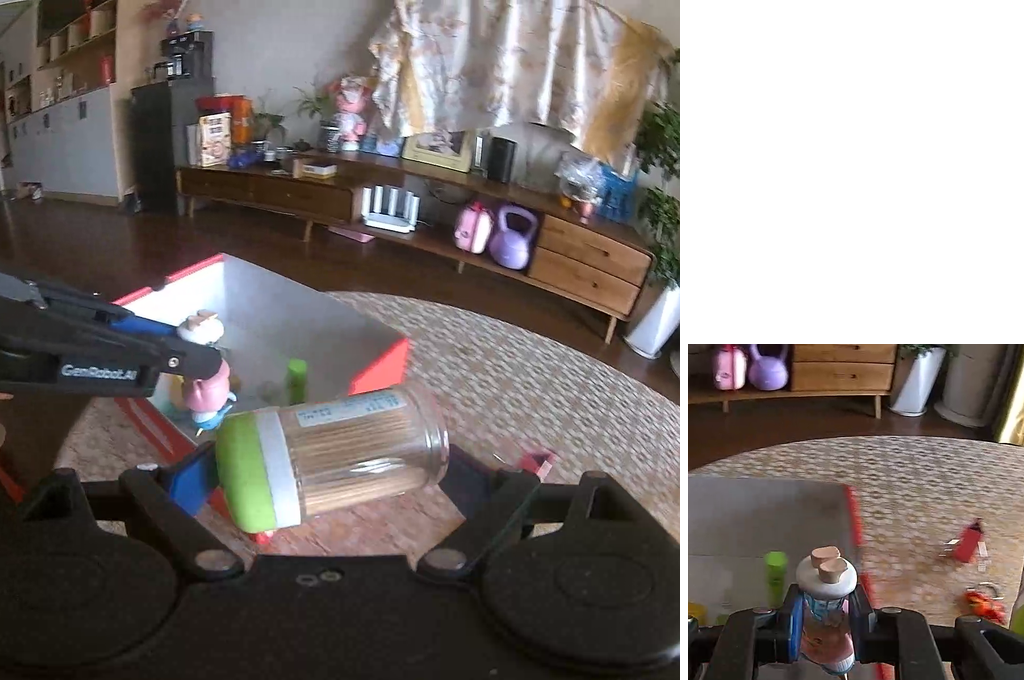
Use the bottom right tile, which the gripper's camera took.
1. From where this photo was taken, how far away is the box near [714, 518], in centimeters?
I'd estimate 35.2 centimeters.
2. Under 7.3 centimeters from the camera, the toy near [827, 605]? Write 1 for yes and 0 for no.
0
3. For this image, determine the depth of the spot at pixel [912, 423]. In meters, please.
It's about 1.860 meters away.
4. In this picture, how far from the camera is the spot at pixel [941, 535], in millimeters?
About 471 millimeters.
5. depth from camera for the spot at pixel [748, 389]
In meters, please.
Somewhere near 1.542 meters.
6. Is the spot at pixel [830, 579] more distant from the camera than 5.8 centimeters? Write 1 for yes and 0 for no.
1
